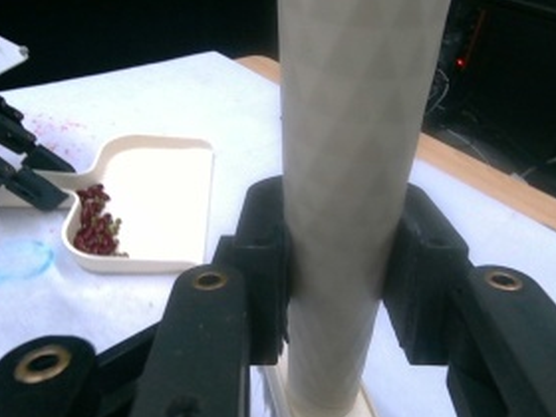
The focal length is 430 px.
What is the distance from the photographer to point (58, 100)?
0.524 m

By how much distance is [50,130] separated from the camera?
470 millimetres

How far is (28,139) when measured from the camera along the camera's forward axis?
0.362 metres

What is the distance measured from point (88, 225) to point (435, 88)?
1784mm

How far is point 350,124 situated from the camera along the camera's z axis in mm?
66

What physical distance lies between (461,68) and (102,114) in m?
1.784

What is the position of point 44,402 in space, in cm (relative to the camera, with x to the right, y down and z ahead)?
(-2.7, 2.3, 5.2)

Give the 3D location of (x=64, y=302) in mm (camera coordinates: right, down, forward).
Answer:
(-143, 63, 297)

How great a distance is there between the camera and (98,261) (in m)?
0.311

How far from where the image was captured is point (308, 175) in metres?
0.074

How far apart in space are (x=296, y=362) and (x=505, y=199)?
433 mm

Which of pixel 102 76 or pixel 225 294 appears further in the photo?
pixel 102 76

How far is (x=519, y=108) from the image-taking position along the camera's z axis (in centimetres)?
168.6

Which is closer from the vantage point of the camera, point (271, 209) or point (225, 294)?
point (225, 294)

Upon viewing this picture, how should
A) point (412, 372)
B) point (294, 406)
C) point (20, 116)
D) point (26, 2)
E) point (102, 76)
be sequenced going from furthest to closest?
point (26, 2) → point (102, 76) → point (20, 116) → point (412, 372) → point (294, 406)

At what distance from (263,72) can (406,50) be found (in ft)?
2.170

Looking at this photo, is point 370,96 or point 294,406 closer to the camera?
point 370,96

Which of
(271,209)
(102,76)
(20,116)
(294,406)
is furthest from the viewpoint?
(102,76)

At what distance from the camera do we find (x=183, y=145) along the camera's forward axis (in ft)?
1.491

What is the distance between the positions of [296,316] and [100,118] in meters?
0.467

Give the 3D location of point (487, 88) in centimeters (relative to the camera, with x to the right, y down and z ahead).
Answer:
(90.7, -52.0, 181.1)

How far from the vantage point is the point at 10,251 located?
32.9 centimetres

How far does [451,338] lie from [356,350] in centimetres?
3.5
